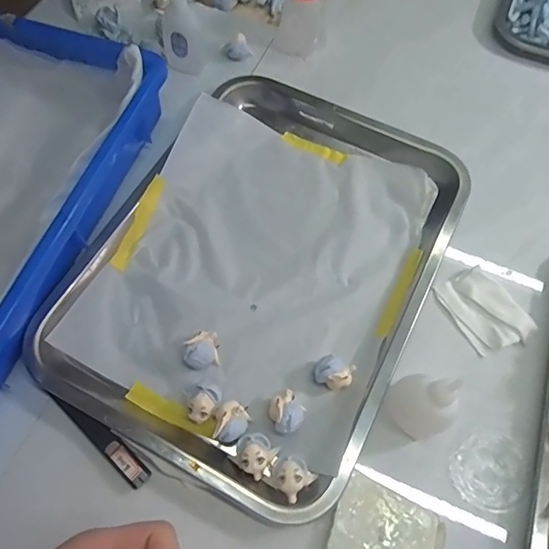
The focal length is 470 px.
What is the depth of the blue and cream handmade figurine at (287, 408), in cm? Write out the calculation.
Endpoints: (276, 394), (296, 430)
Physical span ≈ 3.0 cm
Span in pixels = √((296 − 276)² + (430 − 394)²) = 41 px
Depth = focal length × physical span / span in pixels = 470 × 3.0 / 41 = 34.4 cm
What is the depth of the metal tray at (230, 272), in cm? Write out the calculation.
Endpoints: (337, 106), (160, 458)
Physical span ≈ 33.3 cm
Span in pixels = √((337 − 160)² + (458 − 106)²) = 394 px
Depth = focal length × physical span / span in pixels = 470 × 33.3 / 394 = 39.7 cm
